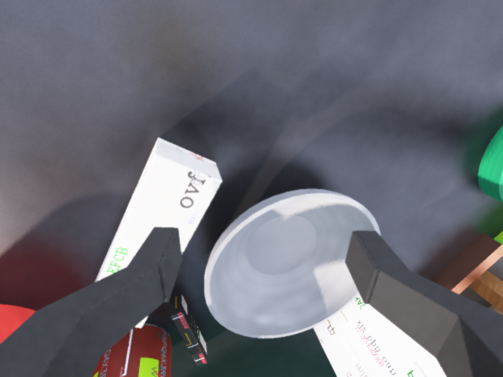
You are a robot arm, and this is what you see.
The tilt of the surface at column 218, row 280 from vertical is 43°.
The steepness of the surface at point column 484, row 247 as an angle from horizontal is 90°.
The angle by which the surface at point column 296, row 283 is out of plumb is 61°.
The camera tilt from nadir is 31°.
